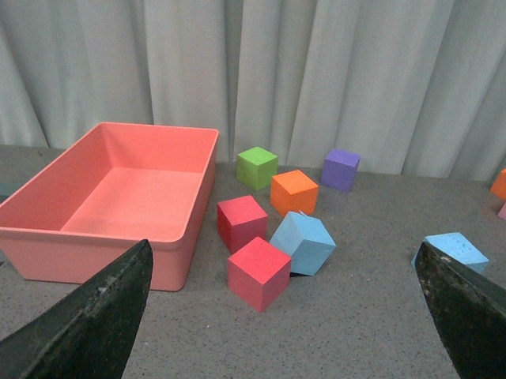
Compute the distance along the gripper's forward axis from the finger tips to the block at x=258, y=268.
[A] 21.4 centimetres
[B] 33.5 centimetres
Answer: A
what's the side-to-side gap from the fingers to the block at x=258, y=268
I need it in cm.
Answer: Left: 0.2 centimetres
Robot, how far up or down in your own frame do you need to shift to line up with the block at x=258, y=268?
[A] down: 20.8 centimetres
[B] up: 20.8 centimetres
Answer: A
